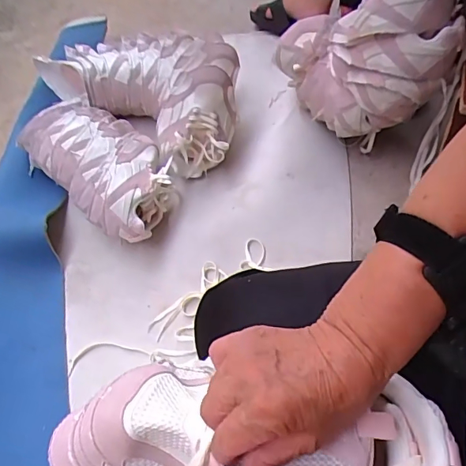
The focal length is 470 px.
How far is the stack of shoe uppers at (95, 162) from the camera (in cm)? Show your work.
Endpoints: (43, 110), (160, 221)
Real size ≈ 32.4 cm
Size in pixels = √((160 − 43)² + (221 − 110)²) = 161 px
Distance = focal length × real size / size in pixels = 470 × 32.4 / 161 = 94.6 cm
